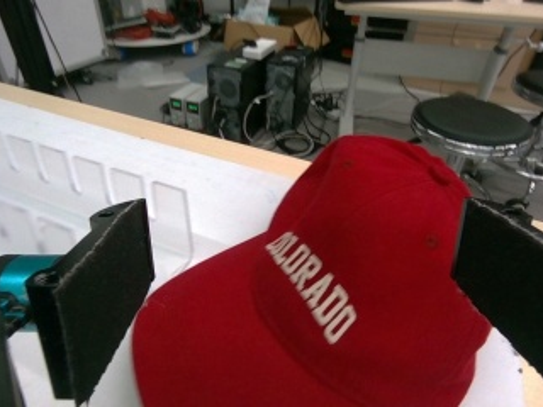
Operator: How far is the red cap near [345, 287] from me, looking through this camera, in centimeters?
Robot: 19.1cm
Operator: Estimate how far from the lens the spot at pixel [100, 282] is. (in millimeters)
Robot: 72mm
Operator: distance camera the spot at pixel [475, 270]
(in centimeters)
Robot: 9.4cm
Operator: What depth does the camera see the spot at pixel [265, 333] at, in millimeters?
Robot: 202mm
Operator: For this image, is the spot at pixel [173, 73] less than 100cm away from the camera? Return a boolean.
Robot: false
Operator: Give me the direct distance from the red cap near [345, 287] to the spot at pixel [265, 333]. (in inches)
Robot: 2.0in
